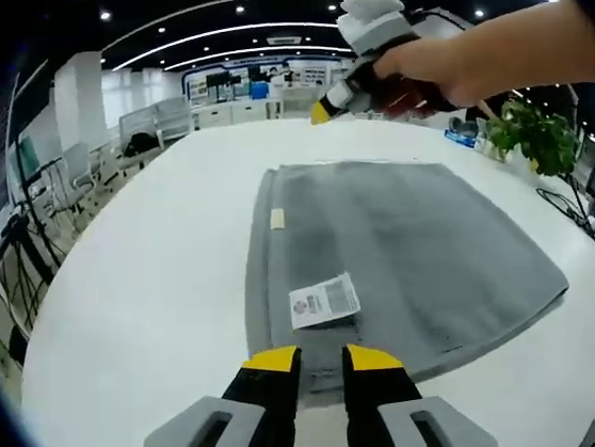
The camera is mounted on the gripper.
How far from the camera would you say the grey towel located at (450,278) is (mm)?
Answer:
About 197 millimetres.
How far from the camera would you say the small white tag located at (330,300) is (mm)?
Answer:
About 157 millimetres.
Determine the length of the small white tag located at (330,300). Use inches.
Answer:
About 1.9 inches.
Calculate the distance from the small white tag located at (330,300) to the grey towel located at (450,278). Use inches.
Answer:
About 4.8 inches.
